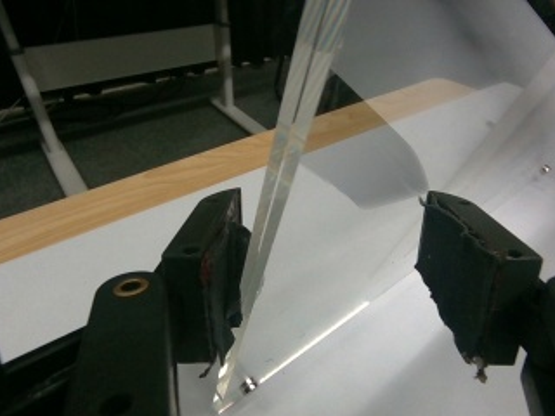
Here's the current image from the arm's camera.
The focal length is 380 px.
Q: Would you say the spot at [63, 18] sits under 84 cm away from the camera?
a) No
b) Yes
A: a
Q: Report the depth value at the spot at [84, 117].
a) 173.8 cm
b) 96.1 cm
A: a
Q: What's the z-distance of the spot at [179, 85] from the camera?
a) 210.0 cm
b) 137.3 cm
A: a
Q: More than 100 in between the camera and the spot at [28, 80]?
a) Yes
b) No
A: b
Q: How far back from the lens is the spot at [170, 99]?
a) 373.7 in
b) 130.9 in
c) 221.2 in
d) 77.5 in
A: d
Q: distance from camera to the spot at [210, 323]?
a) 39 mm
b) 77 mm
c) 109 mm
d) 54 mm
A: b
